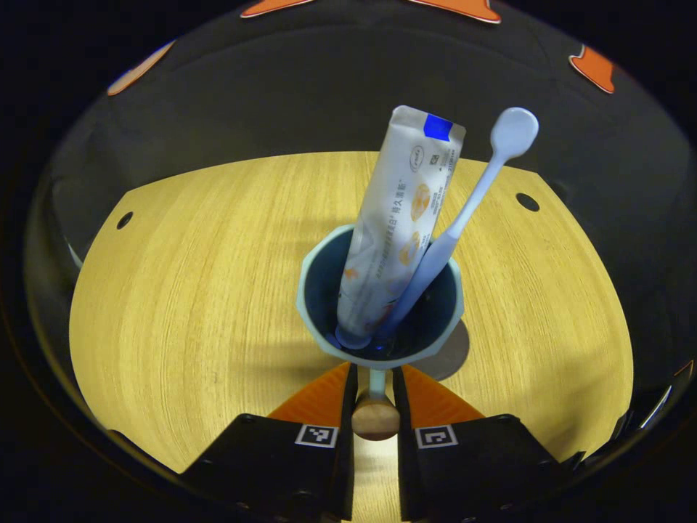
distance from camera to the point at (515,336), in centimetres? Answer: ~18.5 centimetres
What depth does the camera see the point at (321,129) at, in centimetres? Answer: ~34.1 centimetres
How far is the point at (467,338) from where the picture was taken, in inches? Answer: ~7.3 inches
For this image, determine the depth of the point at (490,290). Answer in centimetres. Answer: ~21.7 centimetres
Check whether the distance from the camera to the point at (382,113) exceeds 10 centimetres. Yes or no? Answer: Yes
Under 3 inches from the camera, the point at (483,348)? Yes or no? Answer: No
